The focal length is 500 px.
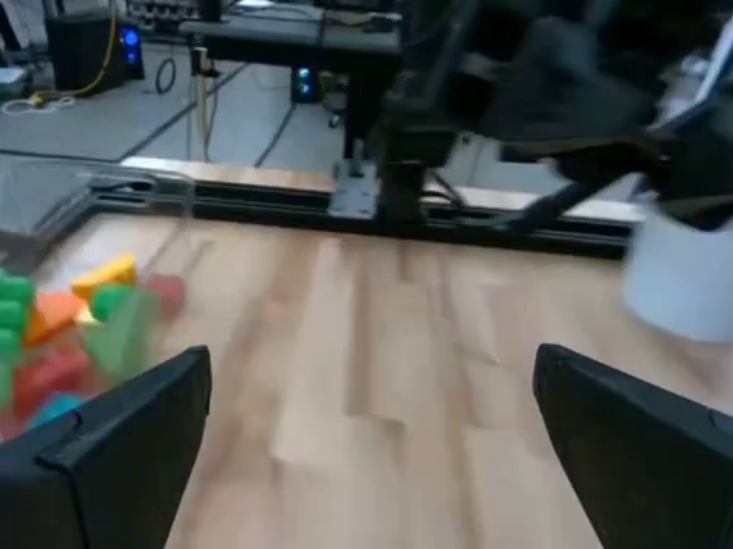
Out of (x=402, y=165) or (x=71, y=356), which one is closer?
(x=71, y=356)

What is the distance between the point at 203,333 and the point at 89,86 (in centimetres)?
436.8

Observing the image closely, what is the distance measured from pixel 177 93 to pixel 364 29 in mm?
3626

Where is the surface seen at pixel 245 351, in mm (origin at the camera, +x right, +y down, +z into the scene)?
(-99, 63, 398)

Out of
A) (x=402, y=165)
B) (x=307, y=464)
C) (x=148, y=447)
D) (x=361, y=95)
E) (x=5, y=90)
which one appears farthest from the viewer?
(x=5, y=90)

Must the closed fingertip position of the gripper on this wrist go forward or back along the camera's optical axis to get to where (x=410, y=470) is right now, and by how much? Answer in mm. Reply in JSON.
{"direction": "forward", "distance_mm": 212}

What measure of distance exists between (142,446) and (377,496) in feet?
0.85

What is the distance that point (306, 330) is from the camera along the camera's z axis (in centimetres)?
43.0

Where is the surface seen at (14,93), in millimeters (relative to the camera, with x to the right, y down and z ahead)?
(-2609, -1343, 3478)

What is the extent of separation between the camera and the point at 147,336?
1.198 ft

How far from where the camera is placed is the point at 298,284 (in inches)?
19.24

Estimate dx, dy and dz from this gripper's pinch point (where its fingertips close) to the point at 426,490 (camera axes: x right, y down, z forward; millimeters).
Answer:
(35, 115, 201)

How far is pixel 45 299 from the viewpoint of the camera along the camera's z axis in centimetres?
37.0

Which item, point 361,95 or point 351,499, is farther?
point 361,95

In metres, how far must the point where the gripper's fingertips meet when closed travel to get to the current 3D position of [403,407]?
0.27

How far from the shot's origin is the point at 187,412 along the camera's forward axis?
0.09m

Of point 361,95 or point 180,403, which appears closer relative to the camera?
point 180,403

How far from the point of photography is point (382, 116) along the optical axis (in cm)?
52.2

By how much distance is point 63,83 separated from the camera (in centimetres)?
372.9

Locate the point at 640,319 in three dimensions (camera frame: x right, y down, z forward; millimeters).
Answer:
(267, 44, 500)

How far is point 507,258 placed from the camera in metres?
0.57

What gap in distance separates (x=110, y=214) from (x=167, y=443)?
547mm

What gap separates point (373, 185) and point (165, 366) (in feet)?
1.90

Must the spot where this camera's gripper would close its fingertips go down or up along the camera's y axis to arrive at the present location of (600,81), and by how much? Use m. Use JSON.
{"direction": "up", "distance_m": 0.097}

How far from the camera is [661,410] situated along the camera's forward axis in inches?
2.99

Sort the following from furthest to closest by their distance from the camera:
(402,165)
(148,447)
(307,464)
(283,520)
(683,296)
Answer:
(402,165) → (683,296) → (307,464) → (283,520) → (148,447)

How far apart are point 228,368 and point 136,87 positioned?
14.970 feet
